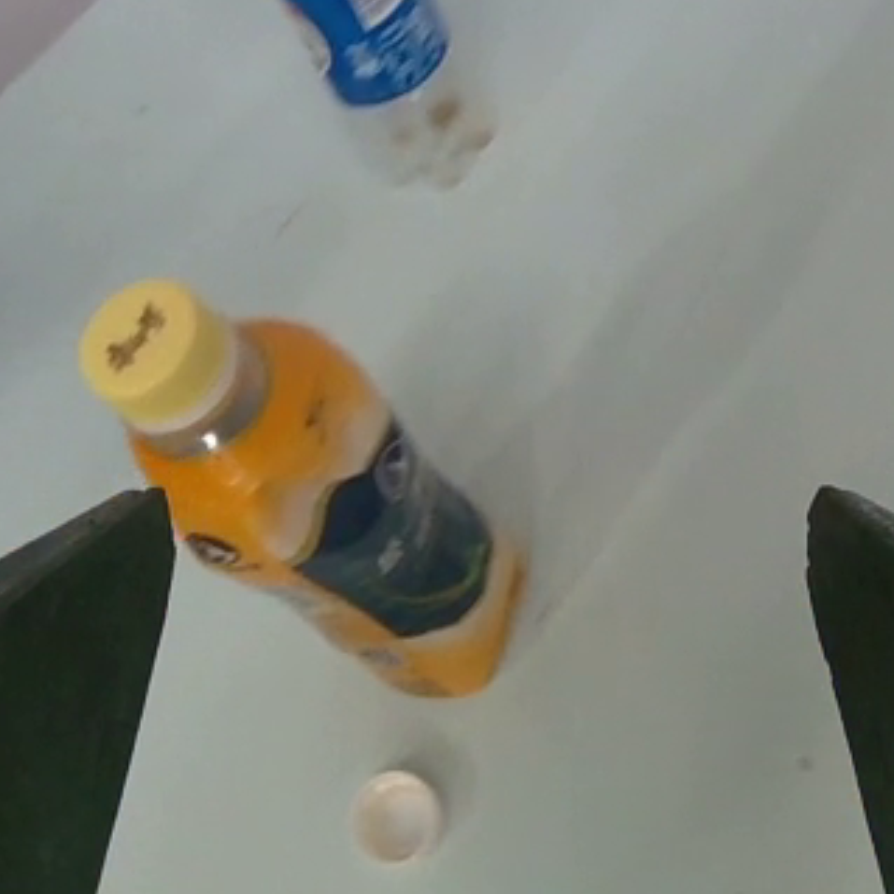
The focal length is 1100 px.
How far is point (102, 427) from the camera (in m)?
0.51
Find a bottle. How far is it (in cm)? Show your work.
Position in the image: (298, 489)
Opposite edges: (210, 565), (391, 411)
Span in pixels = √((391 − 210)² + (565 − 411)²) = 238 px
Actual span ≈ 5.9 cm
Depth = focal length × actual span / span in pixels = 1100 × 5.9 / 238 = 27.3 cm
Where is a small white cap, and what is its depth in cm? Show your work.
Position in the image: (399, 816)
Opposite edges: (397, 772), (397, 861)
Span in pixels = 861 − 772 = 89 px
Actual span ≈ 3.0 cm
Depth = focal length × actual span / span in pixels = 1100 × 3.0 / 89 = 37.1 cm
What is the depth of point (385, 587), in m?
0.31
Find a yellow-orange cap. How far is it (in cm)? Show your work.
Position in the image: (155, 354)
Opposite edges: (102, 305), (211, 402)
Span in pixels = √((211 − 102)² + (402 − 305)²) = 146 px
Actual span ≈ 3.3 cm
Depth = focal length × actual span / span in pixels = 1100 × 3.3 / 146 = 24.9 cm
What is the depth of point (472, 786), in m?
0.38
